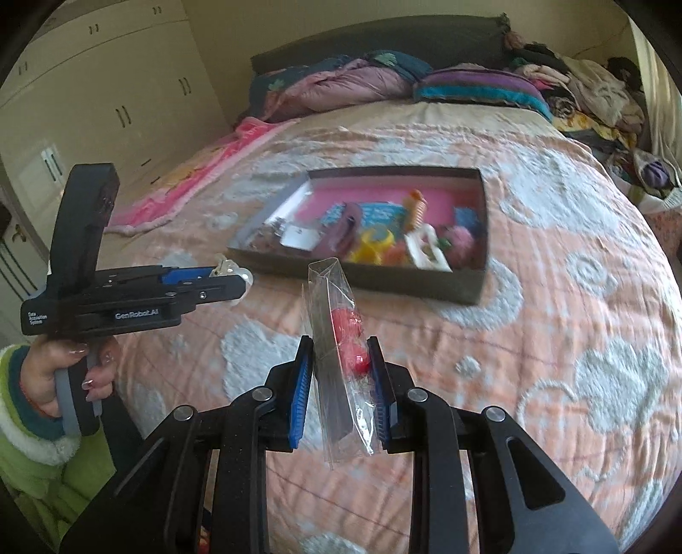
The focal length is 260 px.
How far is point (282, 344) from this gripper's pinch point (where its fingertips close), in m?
0.13

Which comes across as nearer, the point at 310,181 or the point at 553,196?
the point at 553,196

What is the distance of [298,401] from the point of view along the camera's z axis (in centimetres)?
7.8

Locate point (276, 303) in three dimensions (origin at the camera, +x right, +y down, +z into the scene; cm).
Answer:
(-6.8, 2.5, 28.0)

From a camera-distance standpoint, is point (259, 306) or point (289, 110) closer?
point (259, 306)

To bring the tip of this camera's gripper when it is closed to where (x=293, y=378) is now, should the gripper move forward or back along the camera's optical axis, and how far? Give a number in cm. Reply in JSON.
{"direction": "back", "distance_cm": 4.2}

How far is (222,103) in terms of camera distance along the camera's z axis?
88.14 inches

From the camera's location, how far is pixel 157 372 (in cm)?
25.7

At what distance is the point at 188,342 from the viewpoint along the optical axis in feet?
0.90

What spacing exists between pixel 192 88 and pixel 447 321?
3095mm

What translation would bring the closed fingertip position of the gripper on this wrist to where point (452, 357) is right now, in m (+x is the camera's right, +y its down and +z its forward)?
(0.090, 0.026, 0.062)

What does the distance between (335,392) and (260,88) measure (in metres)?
1.58

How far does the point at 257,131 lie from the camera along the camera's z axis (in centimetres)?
96.4

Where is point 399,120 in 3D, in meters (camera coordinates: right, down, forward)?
(0.202, -0.532, 0.743)

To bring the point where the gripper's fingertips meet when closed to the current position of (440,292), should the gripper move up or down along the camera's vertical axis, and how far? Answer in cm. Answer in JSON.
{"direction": "up", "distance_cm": 2.5}

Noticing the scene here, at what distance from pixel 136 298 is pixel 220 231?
0.35 m

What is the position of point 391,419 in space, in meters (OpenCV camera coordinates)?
(0.016, 0.042, 0.069)

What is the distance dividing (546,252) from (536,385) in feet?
0.53

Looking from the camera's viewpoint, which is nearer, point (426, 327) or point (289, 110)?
point (426, 327)

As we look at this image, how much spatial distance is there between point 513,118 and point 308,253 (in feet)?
2.90

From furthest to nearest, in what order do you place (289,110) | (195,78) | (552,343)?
(195,78)
(289,110)
(552,343)

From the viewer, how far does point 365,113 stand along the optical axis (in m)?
0.93

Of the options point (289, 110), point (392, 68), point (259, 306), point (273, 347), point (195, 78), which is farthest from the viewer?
point (195, 78)

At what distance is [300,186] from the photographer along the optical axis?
1.441 ft

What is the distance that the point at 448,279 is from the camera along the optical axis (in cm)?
20.9

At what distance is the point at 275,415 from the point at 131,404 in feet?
1.14

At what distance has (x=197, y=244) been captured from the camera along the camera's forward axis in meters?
0.43
